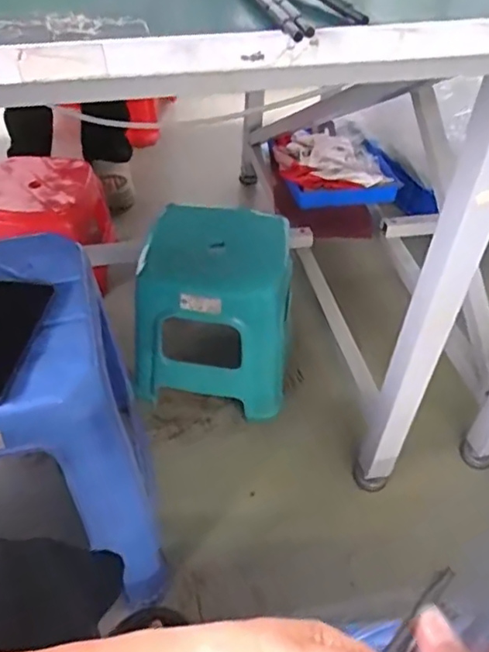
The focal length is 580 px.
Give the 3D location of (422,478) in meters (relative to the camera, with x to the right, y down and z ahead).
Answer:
(0.305, 0.262, 1.025)

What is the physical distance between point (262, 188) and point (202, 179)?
16.4 centimetres

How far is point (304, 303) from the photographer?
3.893ft

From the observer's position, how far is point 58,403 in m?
0.538

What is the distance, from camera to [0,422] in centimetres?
53.4

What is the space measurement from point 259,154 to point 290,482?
34.05 inches

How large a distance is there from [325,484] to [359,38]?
78.8 centimetres

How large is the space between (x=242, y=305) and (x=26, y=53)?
62.1 cm

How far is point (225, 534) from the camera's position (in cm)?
90.8

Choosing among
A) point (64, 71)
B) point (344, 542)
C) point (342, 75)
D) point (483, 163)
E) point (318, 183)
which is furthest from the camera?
point (318, 183)

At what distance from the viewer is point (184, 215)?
0.997 metres

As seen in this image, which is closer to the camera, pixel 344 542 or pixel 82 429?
pixel 82 429

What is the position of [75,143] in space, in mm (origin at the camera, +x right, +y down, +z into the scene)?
(-490, -530, 1654)

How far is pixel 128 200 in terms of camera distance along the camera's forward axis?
143.1 cm

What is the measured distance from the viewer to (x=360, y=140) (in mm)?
1405

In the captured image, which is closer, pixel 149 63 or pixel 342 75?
pixel 149 63

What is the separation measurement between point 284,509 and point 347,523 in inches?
4.64

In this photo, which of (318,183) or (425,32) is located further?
(318,183)

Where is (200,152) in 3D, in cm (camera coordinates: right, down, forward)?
(-11.1, -43.3, 143.9)

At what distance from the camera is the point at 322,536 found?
0.979m

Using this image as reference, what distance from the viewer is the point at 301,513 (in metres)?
0.971

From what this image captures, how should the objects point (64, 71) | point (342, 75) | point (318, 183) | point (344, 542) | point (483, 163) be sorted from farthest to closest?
point (318, 183) → point (344, 542) → point (483, 163) → point (342, 75) → point (64, 71)

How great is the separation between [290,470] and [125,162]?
35.53 inches
